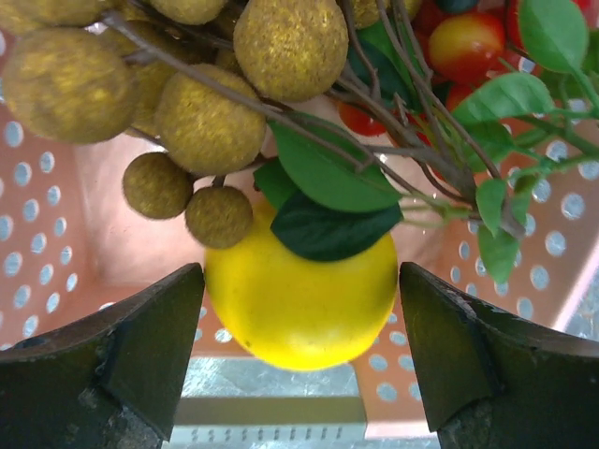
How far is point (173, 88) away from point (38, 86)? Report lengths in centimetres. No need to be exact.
Roughly 3 centimetres

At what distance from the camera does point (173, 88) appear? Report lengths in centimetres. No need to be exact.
Roughly 9 centimetres

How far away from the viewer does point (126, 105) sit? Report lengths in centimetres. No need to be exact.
Roughly 8 centimetres

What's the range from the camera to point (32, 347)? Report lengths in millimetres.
Roughly 71 millimetres

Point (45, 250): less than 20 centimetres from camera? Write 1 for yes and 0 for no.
1

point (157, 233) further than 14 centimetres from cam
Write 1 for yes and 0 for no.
1

